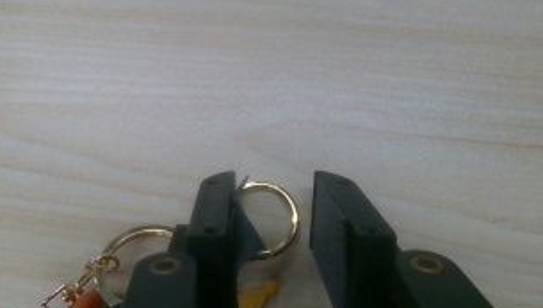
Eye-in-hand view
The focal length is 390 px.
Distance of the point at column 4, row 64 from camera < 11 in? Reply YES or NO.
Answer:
YES
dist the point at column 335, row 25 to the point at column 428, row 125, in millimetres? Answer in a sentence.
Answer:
The Euclidean distance from the point at column 335, row 25 to the point at column 428, row 125 measures 42 mm.
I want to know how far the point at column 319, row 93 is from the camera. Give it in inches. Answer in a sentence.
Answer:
From where the picture was taken, the point at column 319, row 93 is about 4.9 in away.
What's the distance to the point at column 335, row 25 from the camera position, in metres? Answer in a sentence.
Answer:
The camera sees the point at column 335, row 25 at a depth of 0.126 m.
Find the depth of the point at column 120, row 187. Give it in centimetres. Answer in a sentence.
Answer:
The distance from the camera to the point at column 120, row 187 is 12.2 cm.
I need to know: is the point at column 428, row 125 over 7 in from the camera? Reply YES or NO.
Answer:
NO
